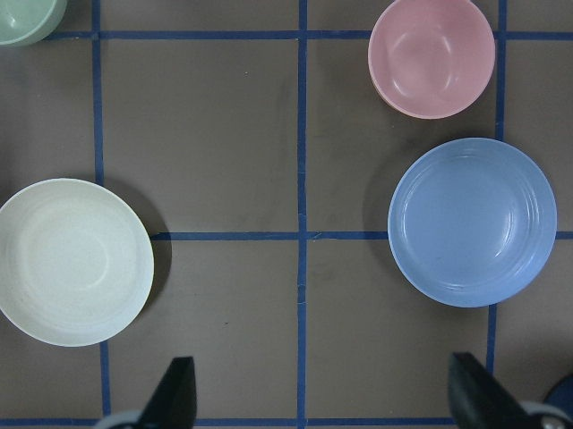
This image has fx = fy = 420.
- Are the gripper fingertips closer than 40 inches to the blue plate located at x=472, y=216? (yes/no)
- Yes.
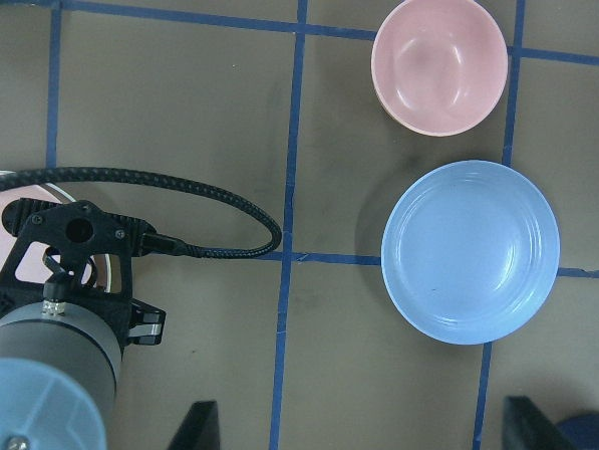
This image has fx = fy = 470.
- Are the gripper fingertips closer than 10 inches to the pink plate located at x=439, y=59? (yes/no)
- No.
